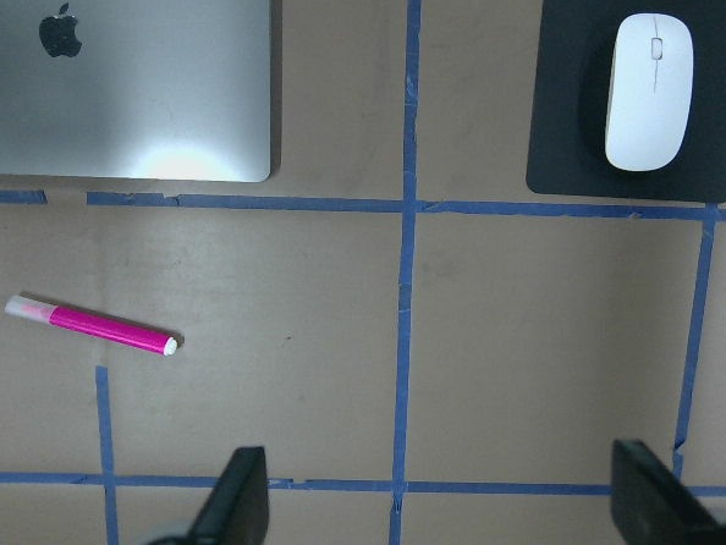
Say the move that gets the fingers lined up with the mouse. Use metres. Leave out the unit. Use signs: + is right and up.
(0.172, 0.146)

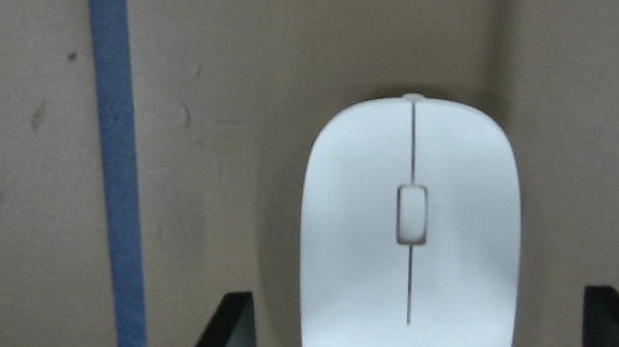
Say the move that gets the fingers lined up with the mouse. Use metres. Leave out the unit. Use signs: + is right and up.
(-0.003, 0.032)

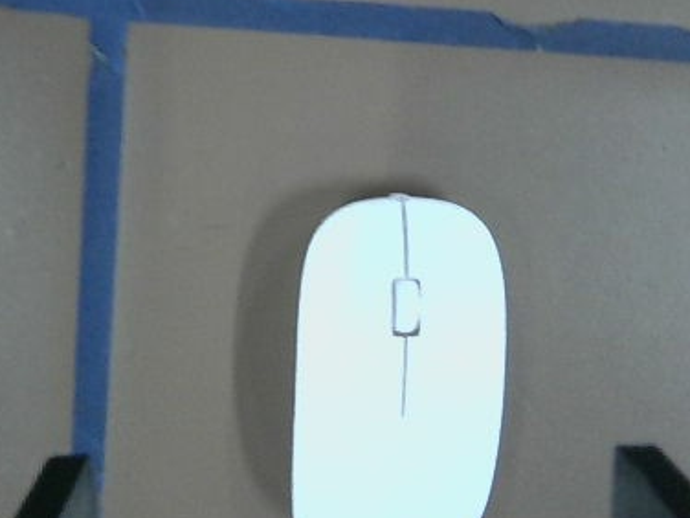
Say the move that gets the fingers lined up with the mouse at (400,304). Use metres. Leave out the unit. Use signs: + is right and up.
(0.019, 0.012)

